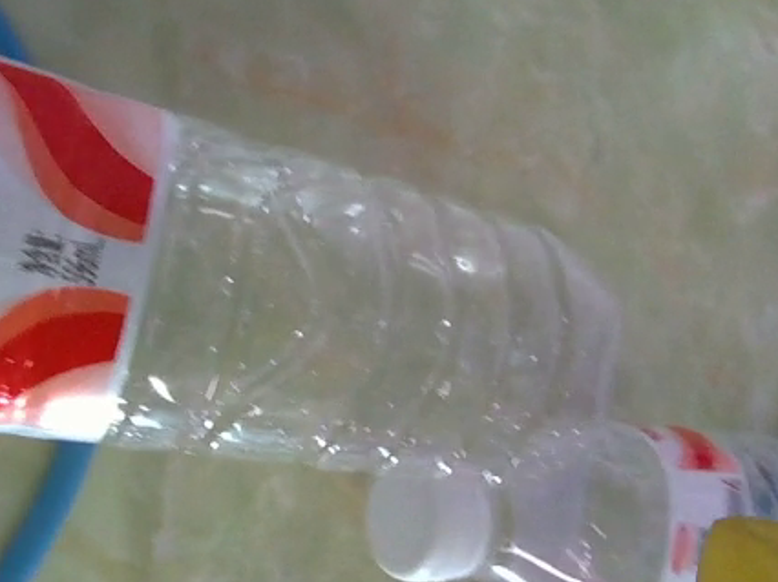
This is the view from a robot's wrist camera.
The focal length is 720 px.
Does a leftward nudge carry the white-capped bottle at (572,526) toward the centre or away from the centre of the image? -> toward the centre
Is the white-capped bottle at (572,526)'s center x pixel coordinate greater than the red-labelled bottle at (296,325)'s? -> yes
If pixel rows were numbered from the bottom of the photo upward, which of the white-capped bottle at (572,526) or the red-labelled bottle at (296,325) would sit on a lower-numbered row? -> the white-capped bottle
With scissors working down from the picture's top, which of the white-capped bottle at (572,526) or the red-labelled bottle at (296,325) do they reach first? -> the red-labelled bottle
